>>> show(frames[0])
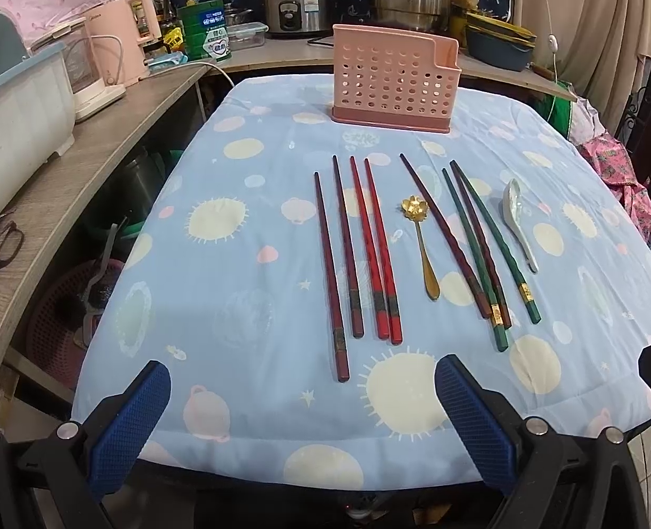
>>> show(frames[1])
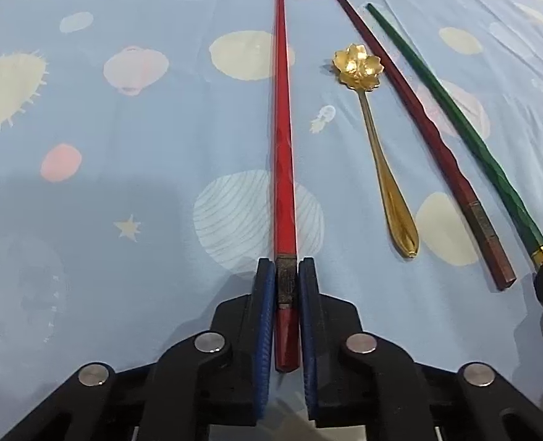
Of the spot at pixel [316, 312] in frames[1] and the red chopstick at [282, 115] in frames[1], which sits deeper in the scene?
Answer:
Farther: the red chopstick at [282, 115] in frames[1]
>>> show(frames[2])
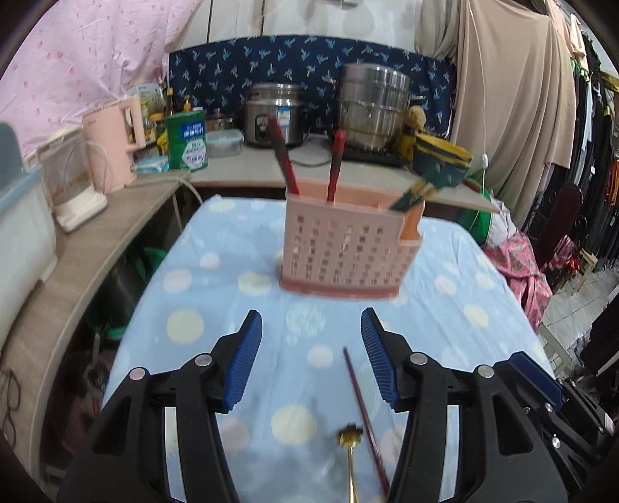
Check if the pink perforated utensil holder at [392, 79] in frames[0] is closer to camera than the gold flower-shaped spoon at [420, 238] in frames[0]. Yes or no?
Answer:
no
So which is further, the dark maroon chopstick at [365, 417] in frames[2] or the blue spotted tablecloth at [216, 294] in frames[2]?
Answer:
It would be the blue spotted tablecloth.
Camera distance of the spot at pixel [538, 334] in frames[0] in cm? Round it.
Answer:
About 23 centimetres from the camera.
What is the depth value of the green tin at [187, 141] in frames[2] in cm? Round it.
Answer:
Maybe 56 centimetres.
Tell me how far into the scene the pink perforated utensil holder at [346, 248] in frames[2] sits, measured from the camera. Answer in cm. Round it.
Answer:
Roughly 29 centimetres from the viewpoint.
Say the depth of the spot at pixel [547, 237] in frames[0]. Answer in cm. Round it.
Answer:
That's 30 centimetres.
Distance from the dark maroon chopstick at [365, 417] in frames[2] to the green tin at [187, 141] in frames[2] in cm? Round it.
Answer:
Close to 73 centimetres.
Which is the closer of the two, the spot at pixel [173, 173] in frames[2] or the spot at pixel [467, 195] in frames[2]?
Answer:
That's the spot at pixel [173, 173] in frames[2].
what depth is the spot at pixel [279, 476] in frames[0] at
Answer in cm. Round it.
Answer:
Somewhere near 17 centimetres.
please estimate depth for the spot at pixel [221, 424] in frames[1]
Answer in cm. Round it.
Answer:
The camera is 7 centimetres from the spot at pixel [221, 424] in frames[1].
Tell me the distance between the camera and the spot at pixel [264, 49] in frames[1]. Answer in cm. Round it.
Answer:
The depth is 19 centimetres.
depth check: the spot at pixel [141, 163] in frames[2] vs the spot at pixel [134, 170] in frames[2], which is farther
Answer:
That's the spot at pixel [141, 163] in frames[2].
